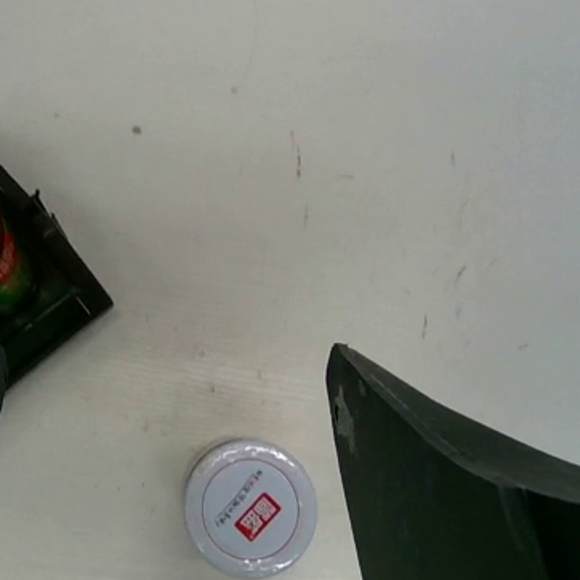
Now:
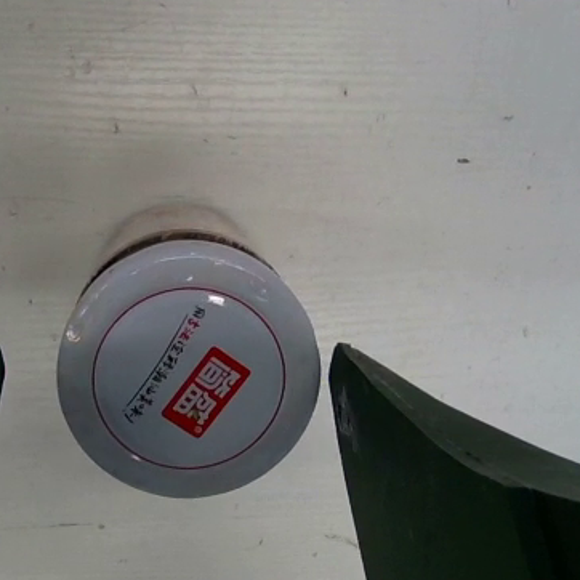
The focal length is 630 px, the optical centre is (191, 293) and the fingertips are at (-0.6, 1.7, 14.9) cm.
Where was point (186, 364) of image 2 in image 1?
[249, 499]
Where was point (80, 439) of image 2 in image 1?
[191, 534]
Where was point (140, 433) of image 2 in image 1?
[222, 534]
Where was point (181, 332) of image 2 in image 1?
[249, 481]
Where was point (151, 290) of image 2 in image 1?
[234, 459]
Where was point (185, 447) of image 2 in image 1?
[244, 546]
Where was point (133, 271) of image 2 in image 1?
[228, 449]
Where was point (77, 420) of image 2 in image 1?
[192, 524]
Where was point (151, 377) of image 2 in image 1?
[231, 503]
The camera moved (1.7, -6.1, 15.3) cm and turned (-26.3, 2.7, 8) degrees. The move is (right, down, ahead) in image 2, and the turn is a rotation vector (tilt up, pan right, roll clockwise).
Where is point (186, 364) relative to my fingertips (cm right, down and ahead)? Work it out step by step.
Same point in image 1: (249, 499)
Lens distortion: small
Corrected for the turn = (249, 499) rotated by (26.3, -2.7, -8) degrees = (224, 195)
Disparity in y = 195 − 364 = -169 px
Pixels from centre = 195 − 293 = -98 px
Depth = (focal length × move down − pixels from centre × move ahead) ÷ disparity = (630 × (-6.1) − (-98) × 15.3) ÷ (-169) = (-3843 − (-1499.4)) ÷ (-169) = -2343.6 ÷ (-169) = 13.9 cm
Right of the camera = (x − centre x) × depth ÷ focal length = (186 − 191) × 13.9 ÷ 630 = -0.1 cm
Down from the camera = (y − centre y) × depth ÷ focal length = (364 − 293) × 13.9 ÷ 630 = 1.6 cm
From the fingertips = (right, down, depth) − fingertips = (-0.1, 1.6, 13.9) − (-0.6, 1.7, 14.9) = (0.5, -0.1, -1.0) cm
Between the fingers? yes
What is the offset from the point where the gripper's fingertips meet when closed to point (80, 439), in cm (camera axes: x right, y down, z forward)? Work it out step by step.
Same point in image 1: (191, 534)
Lens distortion: small
Corrected for the turn = (191, 534) rotated by (26.3, -2.7, -8) degrees = (174, 235)
Disparity in y = 235 − 439 = -204 px
Pixels from centre = 235 − 293 = -58 px
Depth = (focal length × move down − pixels from centre × move ahead) ÷ disparity = (630 × (-6.1) − (-58) × 15.3) ÷ (-204) = (-3843 − (-887.4)) ÷ (-204) = -2955.6 ÷ (-204) = 14.5 cm
Right of the camera = (x − centre x) × depth ÷ focal length = (80 − 191) × 14.5 ÷ 630 = -2.6 cm
Down from the camera = (y − centre y) × depth ÷ focal length = (439 − 293) × 14.5 ÷ 630 = 3.4 cm
From the fingertips = (right, down, depth) − fingertips = (-2.6, 3.4, 14.5) − (-0.6, 1.7, 14.9) = (-2.0, 1.7, -0.4) cm
Between the fingers? yes
